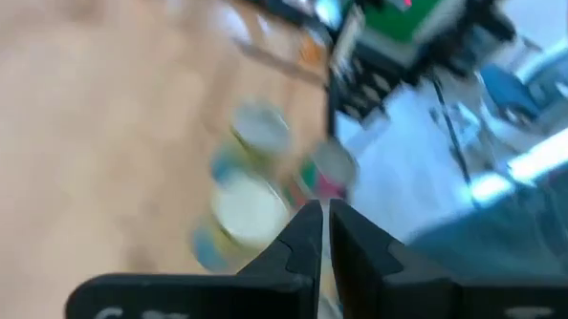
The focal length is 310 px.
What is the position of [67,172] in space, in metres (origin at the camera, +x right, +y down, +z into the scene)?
(-0.250, 0.015, 0.361)

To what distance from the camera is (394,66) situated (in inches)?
33.88

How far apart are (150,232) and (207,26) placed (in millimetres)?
440

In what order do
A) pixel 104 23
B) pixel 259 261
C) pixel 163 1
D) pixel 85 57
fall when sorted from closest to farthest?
1. pixel 259 261
2. pixel 85 57
3. pixel 104 23
4. pixel 163 1

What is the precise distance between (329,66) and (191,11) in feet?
1.08

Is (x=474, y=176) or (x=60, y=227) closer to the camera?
(x=60, y=227)

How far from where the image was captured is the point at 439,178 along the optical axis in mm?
2000

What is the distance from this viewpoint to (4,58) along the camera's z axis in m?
0.40

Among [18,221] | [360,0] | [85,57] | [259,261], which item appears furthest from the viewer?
[360,0]

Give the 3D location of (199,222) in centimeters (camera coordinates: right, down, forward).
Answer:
(-9.6, 7.1, 35.6)

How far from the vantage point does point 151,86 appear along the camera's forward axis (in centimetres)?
48.1

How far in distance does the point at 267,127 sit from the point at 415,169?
1.81 meters

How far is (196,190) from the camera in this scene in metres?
0.41

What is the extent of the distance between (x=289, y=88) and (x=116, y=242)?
0.42m

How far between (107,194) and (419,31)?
847mm

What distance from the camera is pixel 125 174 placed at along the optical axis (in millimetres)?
388

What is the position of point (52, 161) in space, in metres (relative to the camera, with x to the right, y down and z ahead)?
(-0.267, 0.003, 0.361)

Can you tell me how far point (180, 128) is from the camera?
46.2 centimetres

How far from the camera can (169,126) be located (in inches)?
17.97

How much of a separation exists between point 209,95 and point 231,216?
1.033 ft

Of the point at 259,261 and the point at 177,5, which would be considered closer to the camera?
the point at 259,261

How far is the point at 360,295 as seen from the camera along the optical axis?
0.07m

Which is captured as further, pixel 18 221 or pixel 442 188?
pixel 442 188
